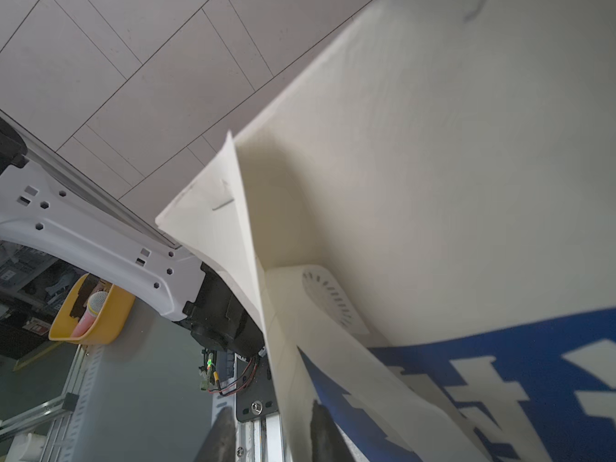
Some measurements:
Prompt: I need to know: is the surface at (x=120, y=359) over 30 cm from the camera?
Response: yep

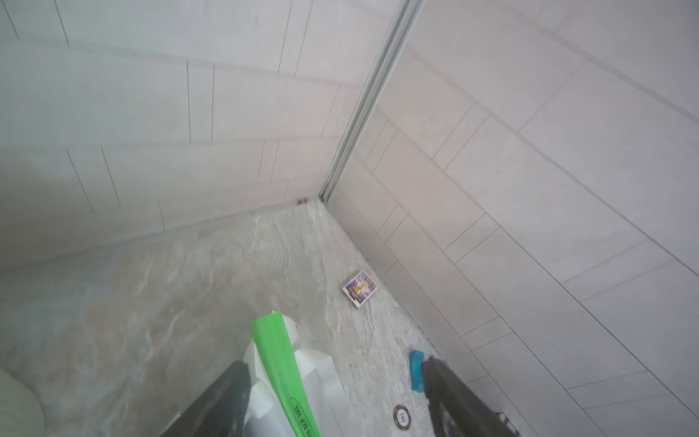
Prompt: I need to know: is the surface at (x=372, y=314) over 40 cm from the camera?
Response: yep

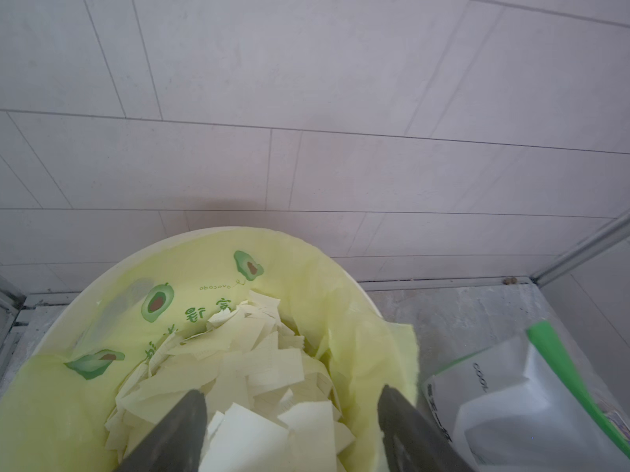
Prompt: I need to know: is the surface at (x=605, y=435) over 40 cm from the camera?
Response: nope

